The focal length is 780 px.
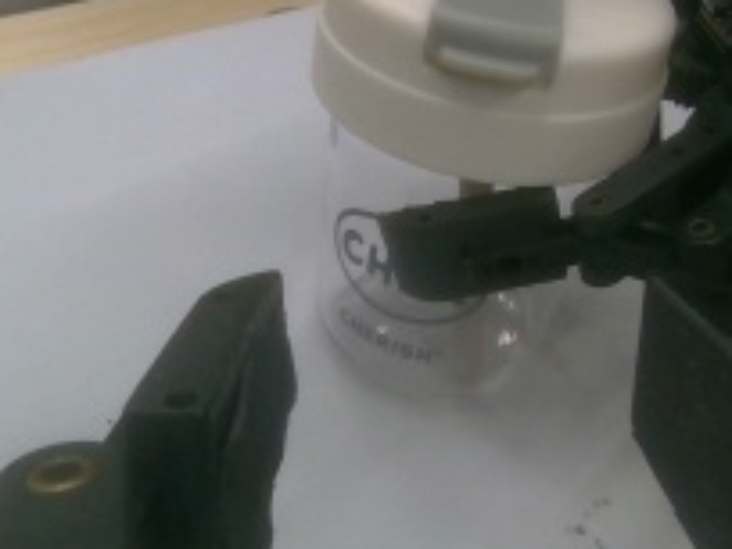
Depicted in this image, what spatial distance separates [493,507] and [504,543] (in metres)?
0.011

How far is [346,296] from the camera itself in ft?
0.703

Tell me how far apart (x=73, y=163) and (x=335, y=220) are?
148mm

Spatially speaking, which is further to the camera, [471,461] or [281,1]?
[281,1]

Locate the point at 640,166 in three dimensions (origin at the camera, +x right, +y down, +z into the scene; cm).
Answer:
(5.9, -2.3, 16.6)

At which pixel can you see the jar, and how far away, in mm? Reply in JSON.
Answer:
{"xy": [414, 339], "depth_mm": 214}

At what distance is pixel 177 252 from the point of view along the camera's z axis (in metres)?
0.271

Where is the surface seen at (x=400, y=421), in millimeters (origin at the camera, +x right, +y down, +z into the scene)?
(10, 43, 226)

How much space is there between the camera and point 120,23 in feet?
1.452

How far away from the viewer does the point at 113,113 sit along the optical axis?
1.090 feet

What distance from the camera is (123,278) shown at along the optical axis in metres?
0.259

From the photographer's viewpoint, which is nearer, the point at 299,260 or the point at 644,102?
the point at 644,102

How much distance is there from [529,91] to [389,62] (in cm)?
2.9

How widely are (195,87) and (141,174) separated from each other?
7.1 cm

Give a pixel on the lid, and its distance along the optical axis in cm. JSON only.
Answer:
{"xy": [496, 30], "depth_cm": 14.8}

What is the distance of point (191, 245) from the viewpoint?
27.5cm

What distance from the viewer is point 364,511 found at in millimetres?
202

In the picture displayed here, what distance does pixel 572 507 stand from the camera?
20.9 cm
